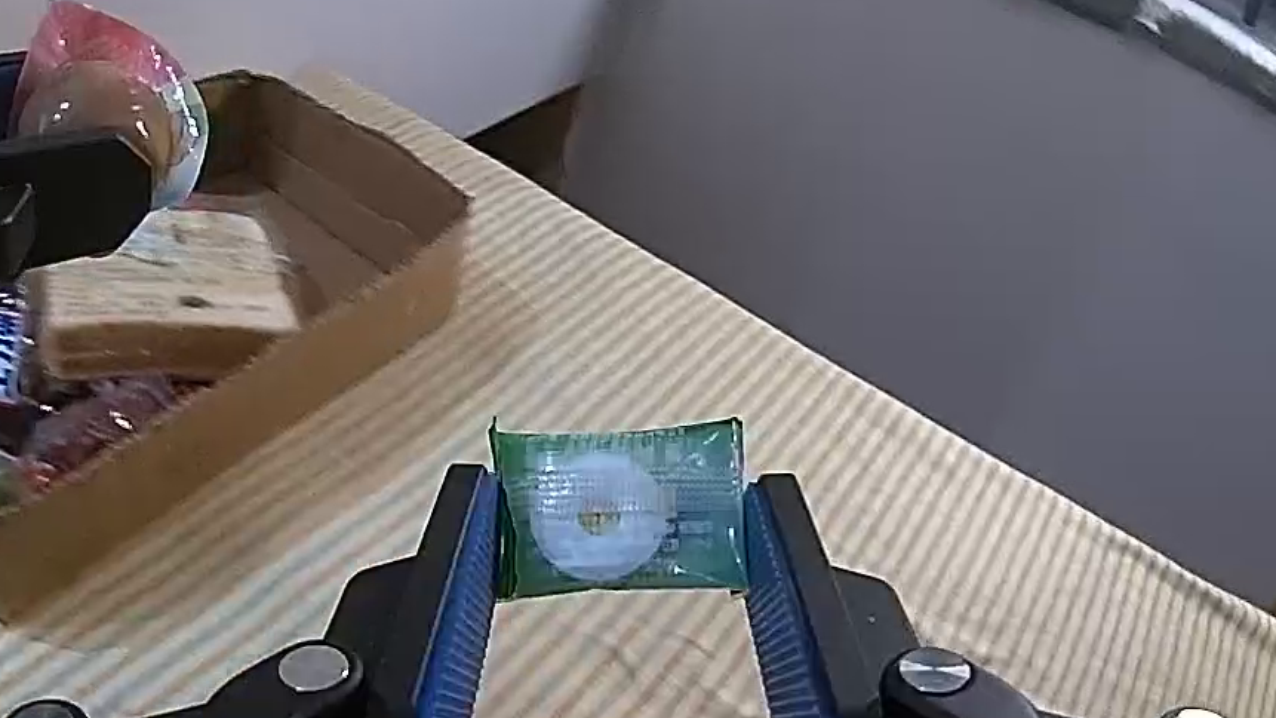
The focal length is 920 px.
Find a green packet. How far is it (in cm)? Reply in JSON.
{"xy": [618, 506], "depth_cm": 12.6}
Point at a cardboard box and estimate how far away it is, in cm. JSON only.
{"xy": [371, 232], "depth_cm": 45.5}
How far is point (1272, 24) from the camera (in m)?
0.772
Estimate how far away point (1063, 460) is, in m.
0.878
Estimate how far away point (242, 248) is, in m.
0.361
